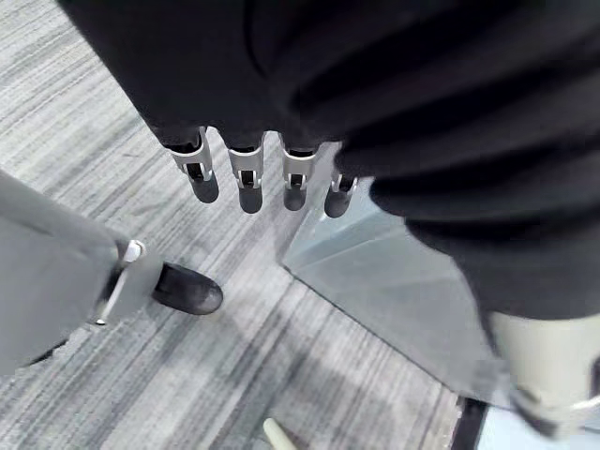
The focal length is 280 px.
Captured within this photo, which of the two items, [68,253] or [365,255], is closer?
[68,253]

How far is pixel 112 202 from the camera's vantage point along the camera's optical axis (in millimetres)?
485

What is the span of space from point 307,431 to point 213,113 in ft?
1.83

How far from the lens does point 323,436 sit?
0.50m

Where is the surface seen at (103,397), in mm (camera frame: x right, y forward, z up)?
(-303, 420, -242)

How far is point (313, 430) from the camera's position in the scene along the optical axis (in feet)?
1.63

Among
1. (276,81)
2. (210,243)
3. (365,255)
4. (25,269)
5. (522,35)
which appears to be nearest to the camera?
(522,35)

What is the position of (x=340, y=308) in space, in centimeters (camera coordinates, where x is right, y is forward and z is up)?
(6.5, 56.1, -14.9)

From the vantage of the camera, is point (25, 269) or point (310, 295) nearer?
point (25, 269)

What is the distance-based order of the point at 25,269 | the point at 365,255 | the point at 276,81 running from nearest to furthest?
the point at 276,81 < the point at 25,269 < the point at 365,255

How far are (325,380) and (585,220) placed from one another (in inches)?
21.06

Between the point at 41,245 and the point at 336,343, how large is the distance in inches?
19.14

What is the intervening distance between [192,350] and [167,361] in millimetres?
39

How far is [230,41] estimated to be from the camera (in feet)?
0.20

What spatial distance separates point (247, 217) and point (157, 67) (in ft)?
1.57

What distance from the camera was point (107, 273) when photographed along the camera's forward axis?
8.92 inches

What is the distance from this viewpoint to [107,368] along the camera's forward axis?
0.43 metres

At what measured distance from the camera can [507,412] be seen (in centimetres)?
58.3

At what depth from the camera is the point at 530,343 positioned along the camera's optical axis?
0.10 metres

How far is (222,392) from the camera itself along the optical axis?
0.47 m

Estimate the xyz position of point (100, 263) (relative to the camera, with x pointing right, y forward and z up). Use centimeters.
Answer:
(-15.4, 21.1, -2.2)

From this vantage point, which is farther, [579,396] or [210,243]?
[210,243]
